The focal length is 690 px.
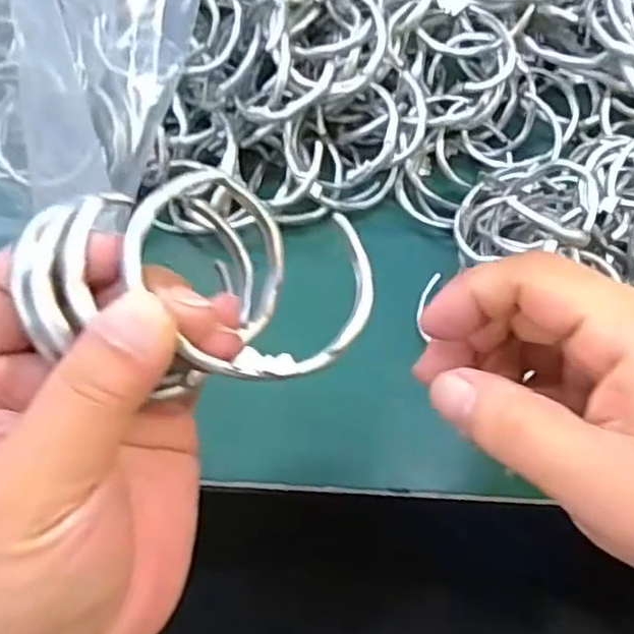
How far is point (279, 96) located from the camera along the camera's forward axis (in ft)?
1.17

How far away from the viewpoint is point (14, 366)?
206 millimetres

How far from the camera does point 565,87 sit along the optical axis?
362mm

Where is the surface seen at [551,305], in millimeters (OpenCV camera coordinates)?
(64, -3, 179)

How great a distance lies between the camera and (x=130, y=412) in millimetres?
188

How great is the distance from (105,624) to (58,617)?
0.02m

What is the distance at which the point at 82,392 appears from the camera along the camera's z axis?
181 millimetres

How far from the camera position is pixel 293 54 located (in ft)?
1.16

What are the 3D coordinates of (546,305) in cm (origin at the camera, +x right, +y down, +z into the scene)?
(6.3, -0.3, 18.0)

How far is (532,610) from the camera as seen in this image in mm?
357

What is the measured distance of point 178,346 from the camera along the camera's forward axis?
0.19 meters

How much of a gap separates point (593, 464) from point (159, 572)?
12.5 cm

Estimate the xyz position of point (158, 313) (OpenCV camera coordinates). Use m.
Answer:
(-0.036, -0.001, 0.182)

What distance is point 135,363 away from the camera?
7.19 inches
